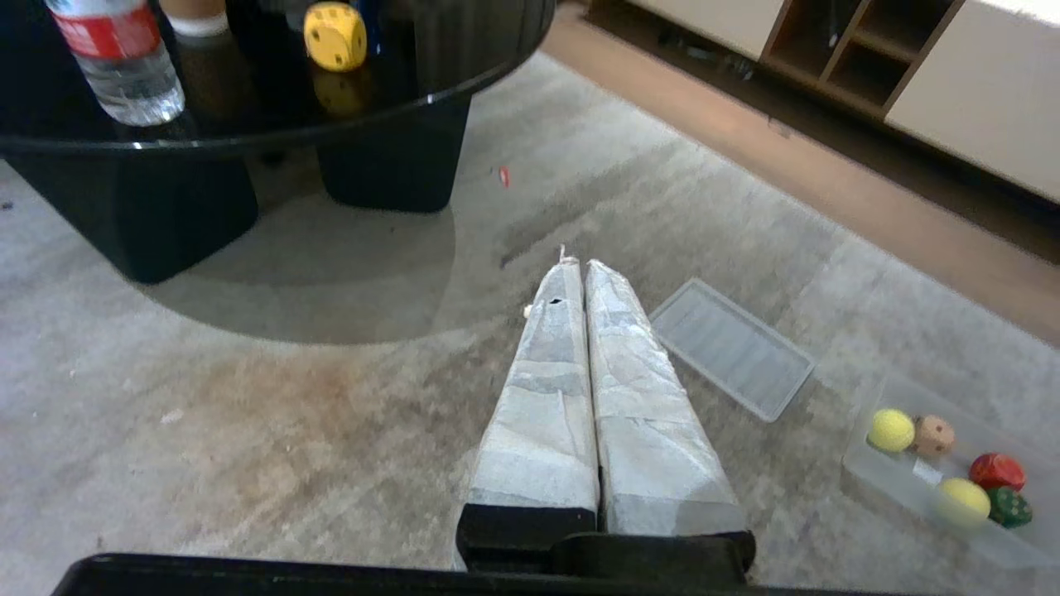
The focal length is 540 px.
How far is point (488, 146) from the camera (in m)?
1.27
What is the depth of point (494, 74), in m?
0.62
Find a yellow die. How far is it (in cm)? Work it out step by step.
Position in the image: (336, 34)
Edges: (305, 36), (366, 36)
Size in pixels = 366 - 305 = 61 px
Actual size ≈ 6.1 cm
Distance = focal length * actual size / size in pixels = 540 * 6.1 / 61 = 54.0 cm
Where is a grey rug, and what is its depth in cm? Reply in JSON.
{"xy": [248, 404], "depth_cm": 77.8}
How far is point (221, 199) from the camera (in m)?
0.90
